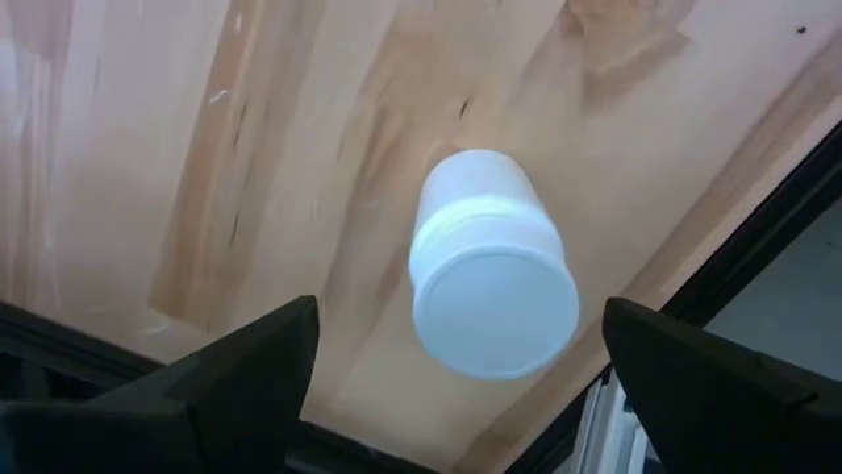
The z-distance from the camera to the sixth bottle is 3.4 inches.
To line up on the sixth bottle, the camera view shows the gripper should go up.
